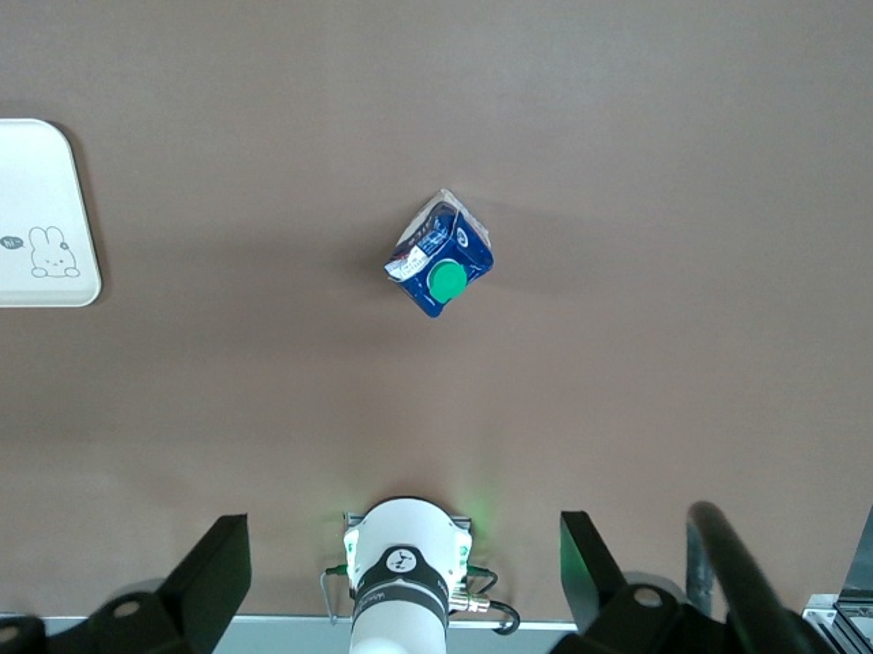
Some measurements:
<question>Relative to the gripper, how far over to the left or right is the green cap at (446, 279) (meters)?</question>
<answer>0.020 to the right</answer>
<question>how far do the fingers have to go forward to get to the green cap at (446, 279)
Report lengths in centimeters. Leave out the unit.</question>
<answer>29.2</answer>
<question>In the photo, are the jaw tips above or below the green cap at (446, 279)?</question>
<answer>below</answer>
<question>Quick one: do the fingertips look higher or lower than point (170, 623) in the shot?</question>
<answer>higher</answer>
